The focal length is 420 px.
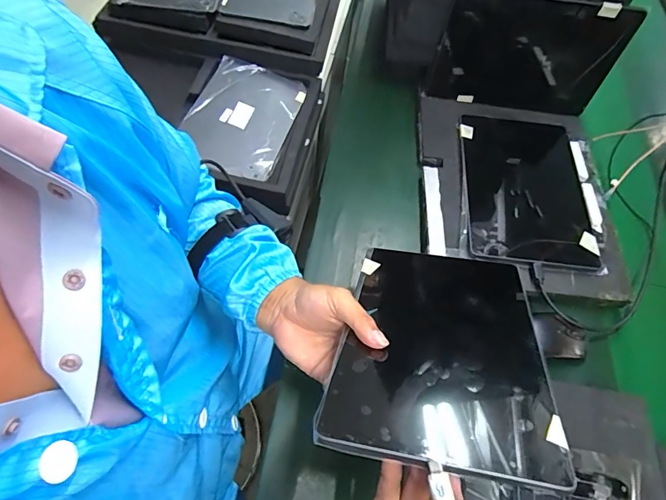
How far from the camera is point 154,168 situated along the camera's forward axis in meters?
0.312

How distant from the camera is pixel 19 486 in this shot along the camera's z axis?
20.1 centimetres

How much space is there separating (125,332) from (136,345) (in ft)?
0.044

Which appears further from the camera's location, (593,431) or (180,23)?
(180,23)

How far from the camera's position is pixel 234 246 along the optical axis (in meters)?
0.427

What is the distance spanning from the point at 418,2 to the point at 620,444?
0.606 m

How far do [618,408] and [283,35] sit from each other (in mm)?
759

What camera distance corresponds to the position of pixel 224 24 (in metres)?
0.757

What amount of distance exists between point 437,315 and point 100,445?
0.919 feet

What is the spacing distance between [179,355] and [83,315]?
0.161 m

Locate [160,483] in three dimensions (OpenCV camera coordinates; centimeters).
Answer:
(-14.2, 19.2, 34.1)

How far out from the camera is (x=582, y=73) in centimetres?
68.1

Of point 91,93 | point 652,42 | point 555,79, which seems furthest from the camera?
point 652,42

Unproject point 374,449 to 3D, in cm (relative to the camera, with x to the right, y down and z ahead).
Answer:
(2.8, 13.3, 27.7)

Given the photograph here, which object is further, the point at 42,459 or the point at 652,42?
the point at 652,42

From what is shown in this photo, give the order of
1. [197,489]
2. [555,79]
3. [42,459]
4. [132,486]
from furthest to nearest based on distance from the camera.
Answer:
[555,79]
[197,489]
[132,486]
[42,459]

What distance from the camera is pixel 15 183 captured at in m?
0.202

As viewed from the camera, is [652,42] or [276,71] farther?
[652,42]

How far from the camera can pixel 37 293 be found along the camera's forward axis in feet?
0.687

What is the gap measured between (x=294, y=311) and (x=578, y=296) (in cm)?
36.7

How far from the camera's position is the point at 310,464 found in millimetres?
430

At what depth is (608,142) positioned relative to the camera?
757 millimetres

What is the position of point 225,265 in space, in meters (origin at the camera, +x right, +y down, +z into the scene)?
(-0.113, 0.016, 0.438)
